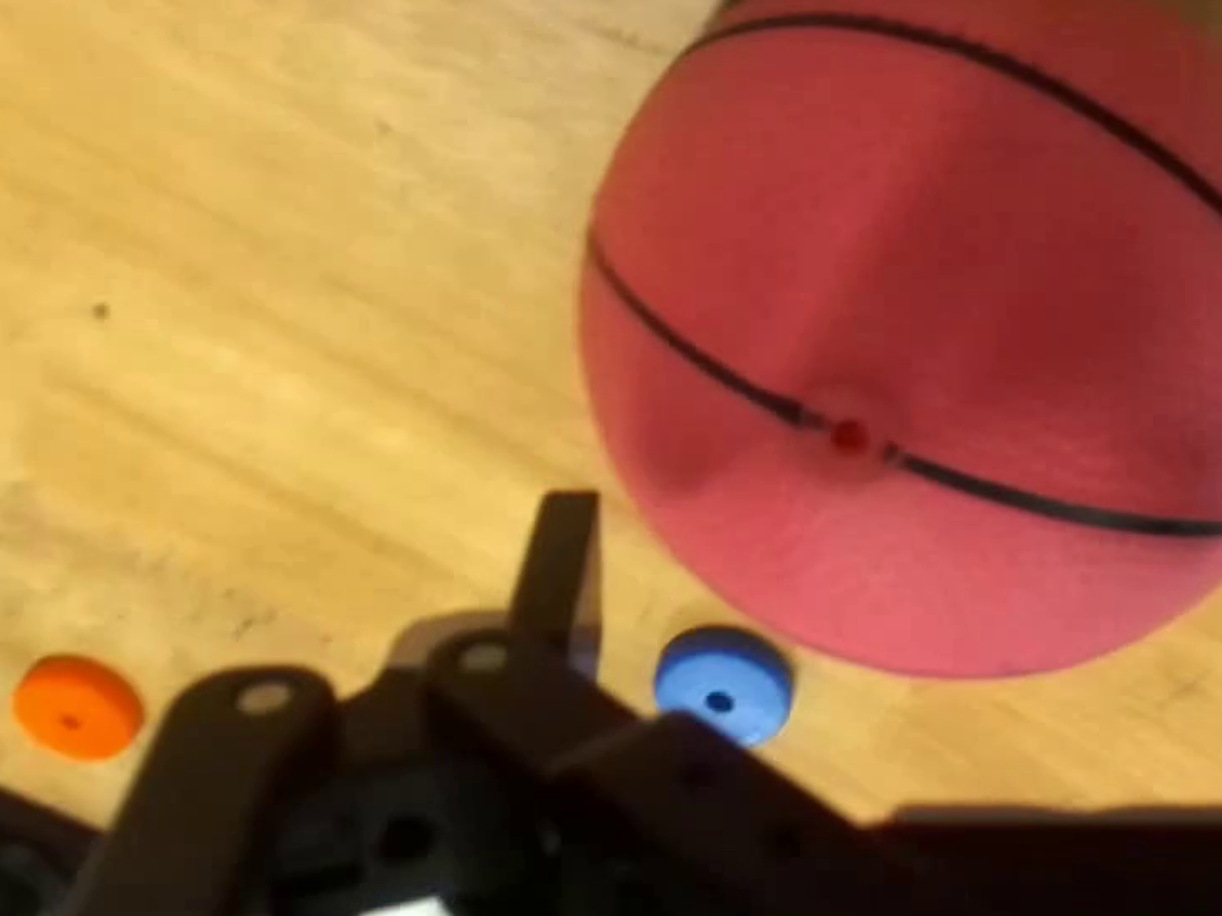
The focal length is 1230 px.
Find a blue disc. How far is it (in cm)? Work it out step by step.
Pixel: (721, 681)
Edges: (662, 653), (789, 707)
Size in pixels = √((789 − 662)² + (707 − 653)²) = 138 px
Real size ≈ 3.7 cm
Distance from the camera = focal length × real size ÷ size in pixels = 1230 × 3.7 ÷ 138 = 33.0 cm
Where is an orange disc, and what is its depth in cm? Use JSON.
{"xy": [79, 706], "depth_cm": 37.5}
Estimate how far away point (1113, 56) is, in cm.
16.8
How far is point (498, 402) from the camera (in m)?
0.305
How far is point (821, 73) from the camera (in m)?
0.170
